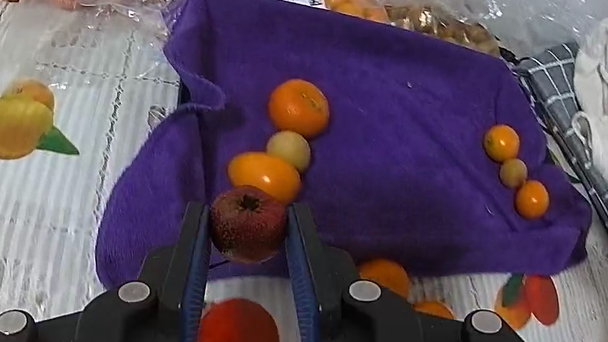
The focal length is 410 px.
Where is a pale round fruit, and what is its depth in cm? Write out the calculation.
Position in the image: (288, 150)
Edge pixels: (271, 136), (310, 159)
Span in the image = sqrt((310 - 271)^2 + (159 - 136)^2) = 45 px
Real span ≈ 2.7 cm
Depth = focal length * real span / span in the image = 410 * 2.7 / 45 = 24.6 cm
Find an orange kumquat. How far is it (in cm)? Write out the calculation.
Position in the image: (264, 175)
Edge pixels: (229, 163), (301, 187)
Span in the image = sqrt((301 - 229)^2 + (187 - 163)^2) = 76 px
Real span ≈ 4.3 cm
Depth = focal length * real span / span in the image = 410 * 4.3 / 76 = 23.2 cm
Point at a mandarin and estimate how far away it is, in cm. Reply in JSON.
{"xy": [298, 106], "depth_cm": 26.0}
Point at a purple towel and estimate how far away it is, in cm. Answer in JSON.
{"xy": [386, 76], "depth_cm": 34.9}
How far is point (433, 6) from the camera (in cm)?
39.0
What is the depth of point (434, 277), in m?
0.232
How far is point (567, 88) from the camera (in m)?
0.378
